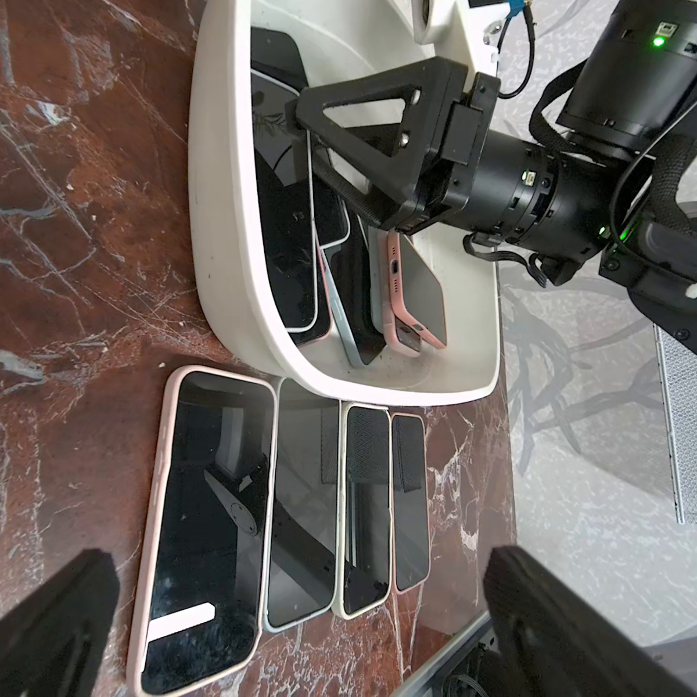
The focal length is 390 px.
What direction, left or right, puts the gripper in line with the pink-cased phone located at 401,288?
right

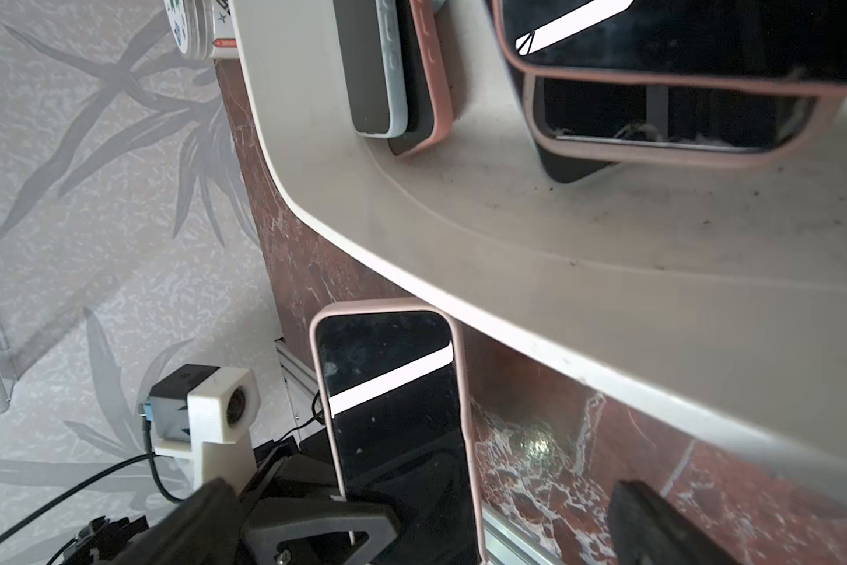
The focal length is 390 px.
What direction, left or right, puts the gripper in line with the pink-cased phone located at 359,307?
left

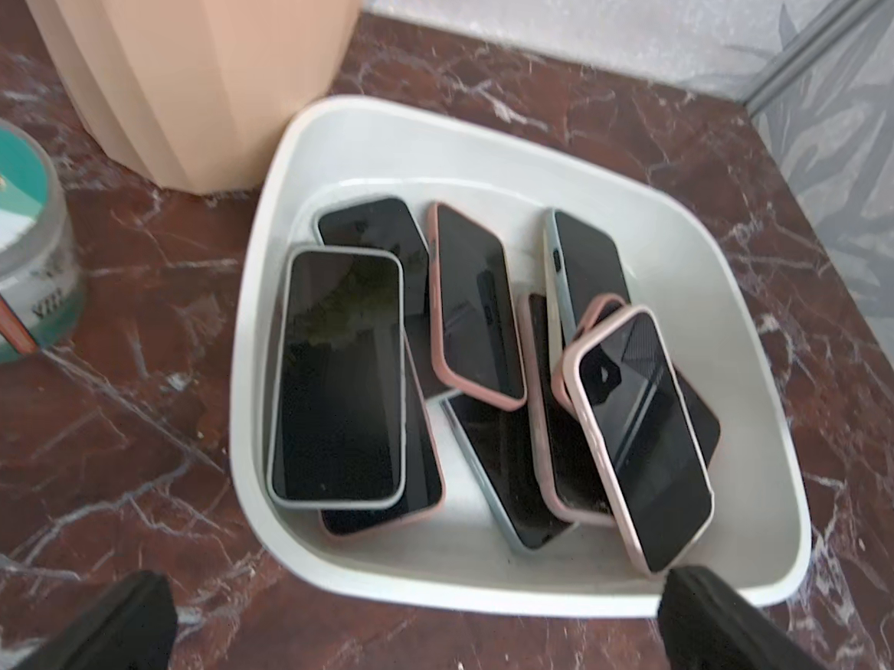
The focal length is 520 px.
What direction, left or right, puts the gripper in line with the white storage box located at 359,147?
left

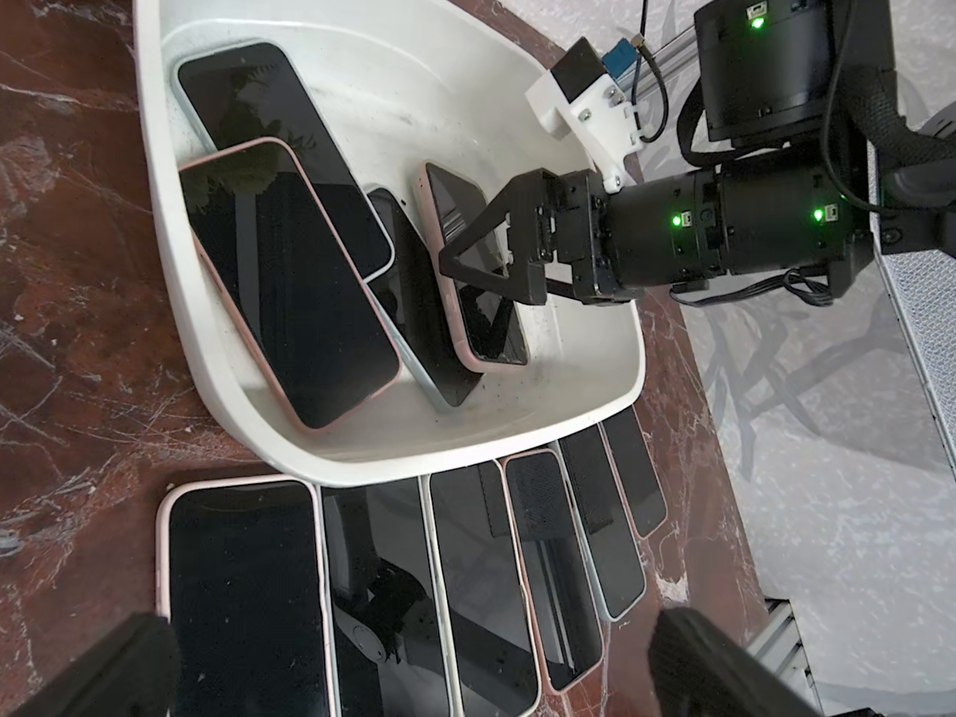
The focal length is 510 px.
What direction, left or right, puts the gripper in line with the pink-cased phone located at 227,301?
left

